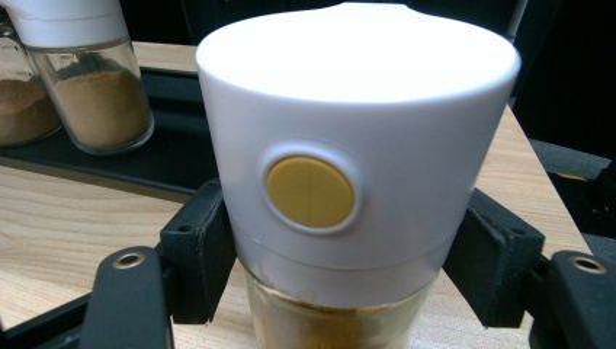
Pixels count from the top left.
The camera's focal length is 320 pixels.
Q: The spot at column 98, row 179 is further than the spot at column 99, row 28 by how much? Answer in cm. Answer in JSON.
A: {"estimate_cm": 3.7}
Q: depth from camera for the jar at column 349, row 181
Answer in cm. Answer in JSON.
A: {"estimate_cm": 4.4}
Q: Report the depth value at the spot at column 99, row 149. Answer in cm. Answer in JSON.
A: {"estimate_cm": 21.5}
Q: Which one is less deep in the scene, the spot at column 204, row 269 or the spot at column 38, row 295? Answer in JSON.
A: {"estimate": "spot at column 204, row 269"}
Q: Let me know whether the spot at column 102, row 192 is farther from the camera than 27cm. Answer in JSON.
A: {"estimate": false}
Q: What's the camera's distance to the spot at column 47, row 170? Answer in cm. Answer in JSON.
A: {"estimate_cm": 22.0}
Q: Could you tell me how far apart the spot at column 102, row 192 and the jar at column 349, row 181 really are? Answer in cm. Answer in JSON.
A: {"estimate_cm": 21.4}
